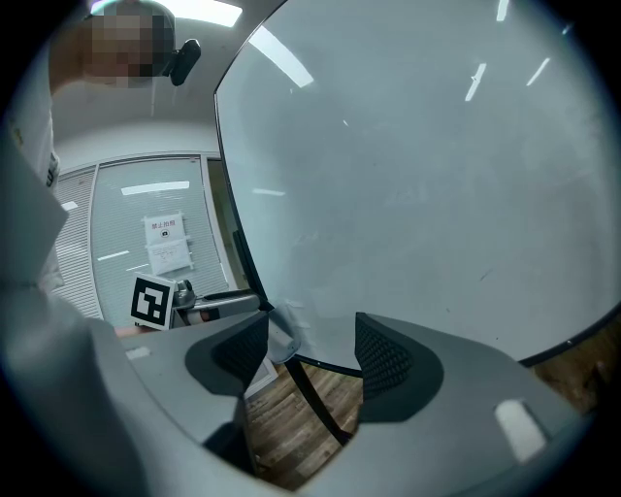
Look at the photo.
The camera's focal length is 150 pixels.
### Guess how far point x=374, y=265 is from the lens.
15.0 centimetres

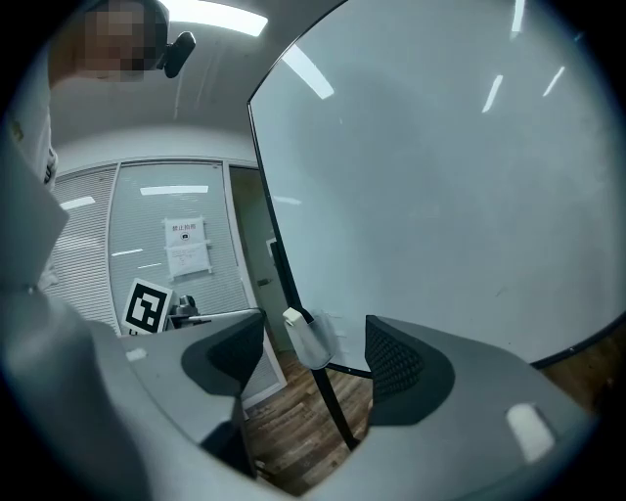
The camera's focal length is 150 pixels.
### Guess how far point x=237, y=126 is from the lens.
151.8 centimetres

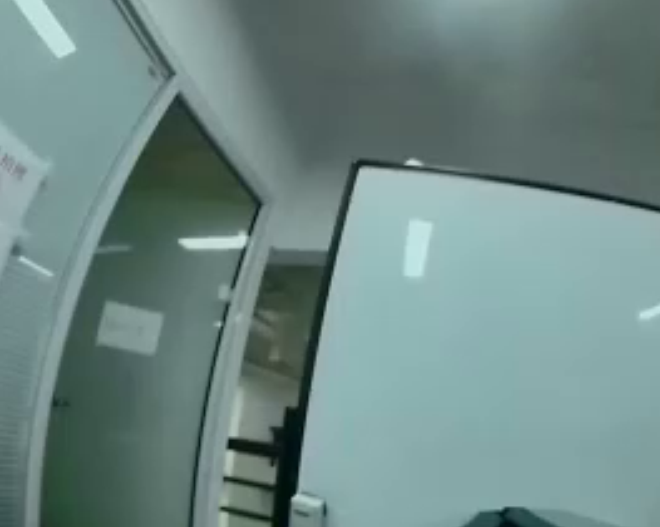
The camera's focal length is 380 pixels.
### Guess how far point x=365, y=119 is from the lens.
273.5 centimetres

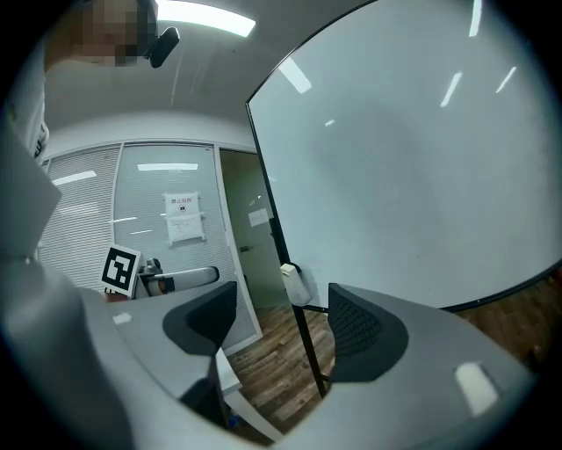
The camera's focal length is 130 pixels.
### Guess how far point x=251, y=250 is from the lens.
200.1 centimetres

